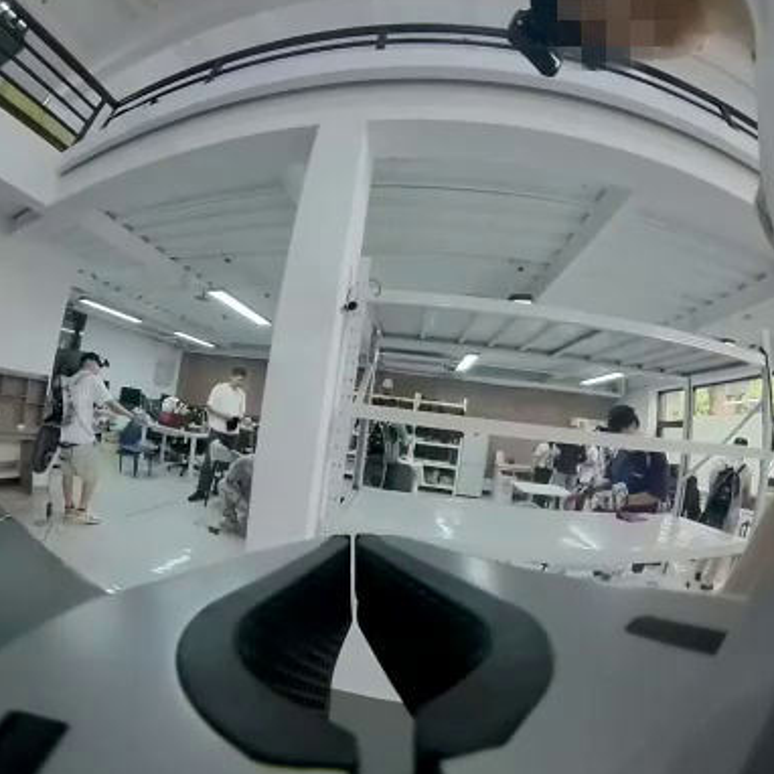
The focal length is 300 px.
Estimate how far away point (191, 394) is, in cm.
447.6
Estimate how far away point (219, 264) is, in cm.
320.3
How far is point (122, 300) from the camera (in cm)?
380.7
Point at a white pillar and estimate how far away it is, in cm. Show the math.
Location: (311, 345)
Edge pixels: (274, 330), (341, 340)
Span in the image = sqrt((341 - 274)^2 + (340 - 330)^2) = 68 px
Real span ≈ 23.3 cm
Distance = focal length * real span / span in the image = 300 * 23.3 / 68 = 102.8 cm
